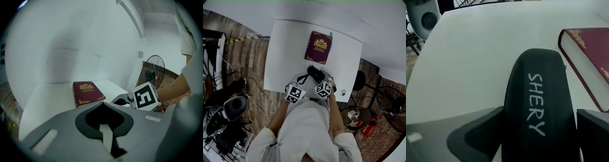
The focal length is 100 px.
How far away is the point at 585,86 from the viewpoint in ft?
0.44

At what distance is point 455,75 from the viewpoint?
7.15 inches

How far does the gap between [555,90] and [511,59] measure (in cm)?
10.8

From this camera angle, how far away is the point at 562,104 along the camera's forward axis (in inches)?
3.68

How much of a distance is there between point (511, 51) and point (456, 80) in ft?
0.35

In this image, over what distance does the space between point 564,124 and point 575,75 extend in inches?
3.83

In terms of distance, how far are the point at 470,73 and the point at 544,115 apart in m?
0.14

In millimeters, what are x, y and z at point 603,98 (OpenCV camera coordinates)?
(122, 30, 101)

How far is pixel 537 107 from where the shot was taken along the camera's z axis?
0.10 metres

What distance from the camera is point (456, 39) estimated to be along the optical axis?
23.6 cm

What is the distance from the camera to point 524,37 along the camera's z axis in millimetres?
213

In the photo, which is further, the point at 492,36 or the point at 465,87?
the point at 492,36

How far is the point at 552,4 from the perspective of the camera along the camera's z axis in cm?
31.6

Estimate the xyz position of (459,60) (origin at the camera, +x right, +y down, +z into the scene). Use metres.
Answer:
(-0.092, -0.035, 0.198)

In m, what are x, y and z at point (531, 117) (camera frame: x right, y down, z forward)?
(0.020, 0.033, 0.093)

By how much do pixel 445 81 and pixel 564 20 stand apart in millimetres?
332

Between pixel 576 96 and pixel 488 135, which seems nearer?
pixel 488 135

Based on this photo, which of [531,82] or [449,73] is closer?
[531,82]

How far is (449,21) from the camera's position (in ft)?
0.97

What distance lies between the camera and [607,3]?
19.6 cm

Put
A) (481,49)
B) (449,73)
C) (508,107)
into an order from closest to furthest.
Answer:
(508,107)
(449,73)
(481,49)

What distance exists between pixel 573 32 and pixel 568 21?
15.2cm

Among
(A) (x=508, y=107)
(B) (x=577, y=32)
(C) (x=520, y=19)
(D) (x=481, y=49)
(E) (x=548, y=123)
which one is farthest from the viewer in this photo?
(C) (x=520, y=19)
